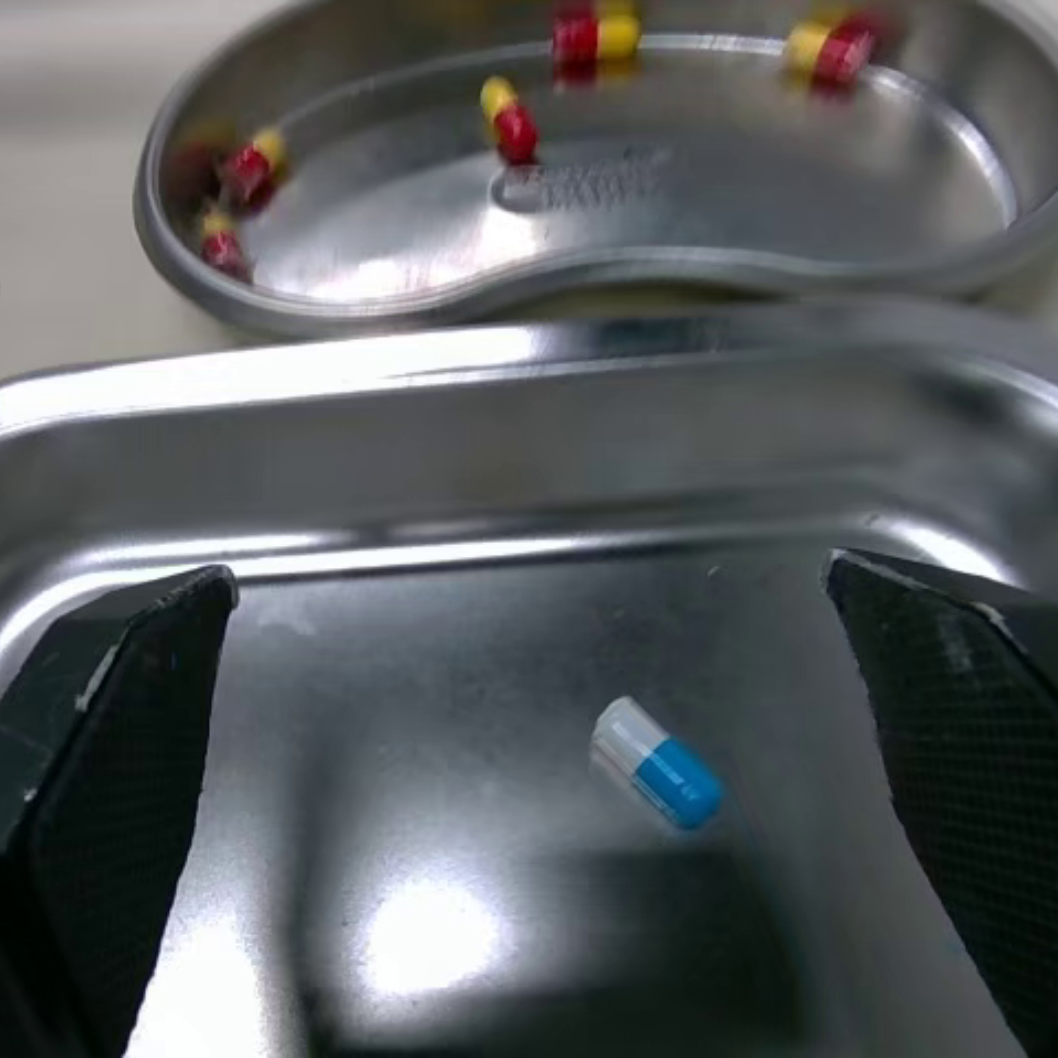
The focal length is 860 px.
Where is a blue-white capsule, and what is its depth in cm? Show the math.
Position in the image: (657, 761)
Opposite edges: (604, 711), (710, 817)
Apparent size = √((710 - 604)² + (817 - 711)²) = 150 px
Real size ≈ 2.0 cm
Distance = focal length × real size / apparent size = 860 × 2.0 / 150 = 11.5 cm
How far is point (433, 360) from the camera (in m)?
0.132
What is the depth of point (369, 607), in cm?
13.8
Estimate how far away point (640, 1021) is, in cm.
10.5
